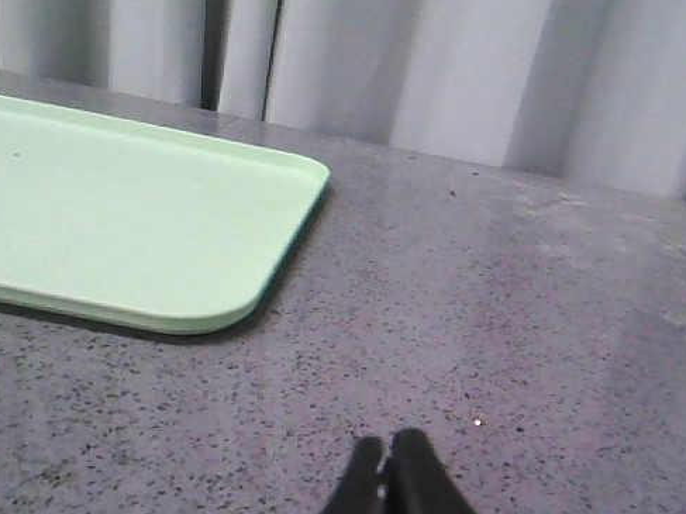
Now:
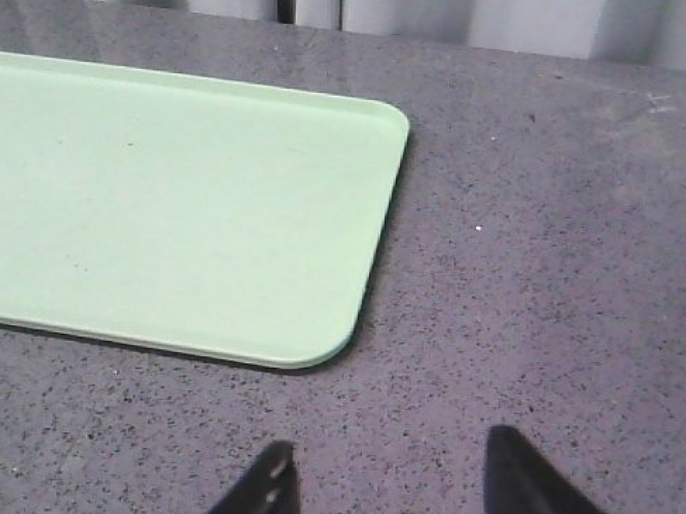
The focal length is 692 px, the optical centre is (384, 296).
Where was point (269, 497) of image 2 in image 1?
on the gripper
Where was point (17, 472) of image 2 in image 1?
out of view
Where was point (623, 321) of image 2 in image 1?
[561, 336]
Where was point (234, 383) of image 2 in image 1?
[93, 345]
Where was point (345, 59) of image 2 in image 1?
[266, 137]
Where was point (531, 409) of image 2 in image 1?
[467, 395]
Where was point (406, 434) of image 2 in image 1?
[314, 406]
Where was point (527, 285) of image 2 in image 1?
[455, 299]
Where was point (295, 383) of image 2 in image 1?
[174, 351]
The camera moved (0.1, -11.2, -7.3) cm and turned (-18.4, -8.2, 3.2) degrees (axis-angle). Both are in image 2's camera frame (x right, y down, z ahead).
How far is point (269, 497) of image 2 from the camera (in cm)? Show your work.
Match in image 1: it moves with the camera, so can't triangulate
Estimated depth ~ 9.2 cm
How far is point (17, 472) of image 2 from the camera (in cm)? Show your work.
Match in image 1: out of view, so can't triangulate
Estimated depth ~ 31.7 cm
